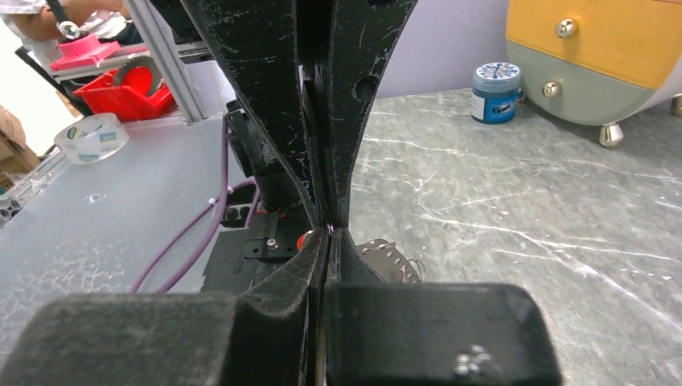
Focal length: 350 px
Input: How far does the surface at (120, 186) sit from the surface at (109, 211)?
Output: About 6.5 cm, straight-line.
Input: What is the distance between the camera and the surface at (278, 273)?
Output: 9.4 cm or so.
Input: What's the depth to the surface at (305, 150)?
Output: I'd estimate 11.7 cm.
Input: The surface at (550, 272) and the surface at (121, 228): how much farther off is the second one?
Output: It's 14.8 cm deeper.
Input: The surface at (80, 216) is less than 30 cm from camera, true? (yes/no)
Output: no
